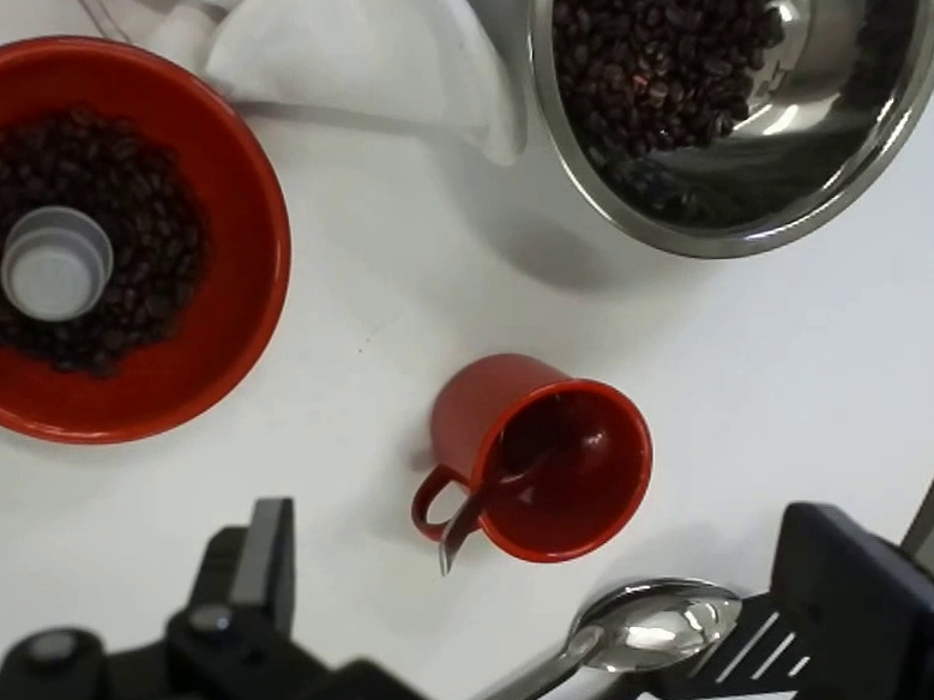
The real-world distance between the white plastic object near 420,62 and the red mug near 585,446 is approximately 20.5 cm.
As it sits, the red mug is 8.3 cm tall.
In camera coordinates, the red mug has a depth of 45.5 cm.
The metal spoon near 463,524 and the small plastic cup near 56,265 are 21.6 cm apart.
